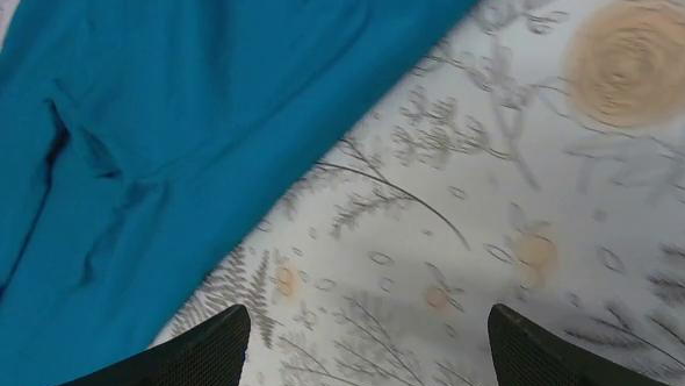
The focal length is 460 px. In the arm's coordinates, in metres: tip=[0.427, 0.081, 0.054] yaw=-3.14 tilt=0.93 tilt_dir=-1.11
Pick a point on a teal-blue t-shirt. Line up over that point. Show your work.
Teal-blue t-shirt: at (168, 99)
Going straight down, the gripper lands at: (421, 297)
Error right in the picture ≈ -0.148 m
Error up in the picture ≈ 0.097 m
Picture right, in the arm's axes = (cos(yaw), sin(yaw)) = (cos(-3.14), sin(-3.14)) = (-1.000, -0.002)
Picture up, in the arm's axes = (-sin(yaw), cos(yaw)) = (0.002, -1.000)
Move = error right × picture right + error up × picture up = -0.148 × (-1.000, -0.002) + 0.097 × (0.002, -1.000) = (0.148, -0.097) m
Goal = tip + move = (0.427, 0.081) + (0.148, -0.097) = (0.575, -0.016) m
Distance to move = √(0.148² + (-0.097)²) = 0.177 m
Lined up already (within 0.02 m)? 0.177 ≥ 0.02, so no
